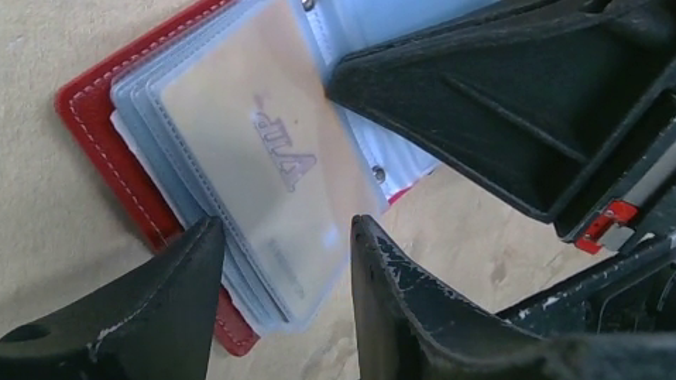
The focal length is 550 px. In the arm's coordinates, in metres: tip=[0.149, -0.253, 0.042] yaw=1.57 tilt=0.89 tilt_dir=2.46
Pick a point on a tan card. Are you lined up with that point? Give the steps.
Tan card: at (250, 112)
Going straight down, the gripper lands at: (251, 210)
Gap right in the image ≈ 0.001 m
Gap up in the image ≈ 0.029 m
Image right, in the arm's axes = (cos(yaw), sin(yaw)) = (cos(1.57), sin(1.57)) = (0.001, 1.000)
Image up, in the arm's axes = (-sin(yaw), cos(yaw)) = (-1.000, 0.001)
Move = gap right · image right + gap up · image up = 0.001 · (0.001, 1.000) + 0.029 · (-1.000, 0.001) = (-0.029, 0.001) m
New position = tip + move = (0.149, -0.253) + (-0.029, 0.001) = (0.120, -0.252) m
Length of the move = √((-0.029)² + 0.001²) = 0.029 m
Lined up (within 0.02 m)? 0.029 ≥ 0.02, so no
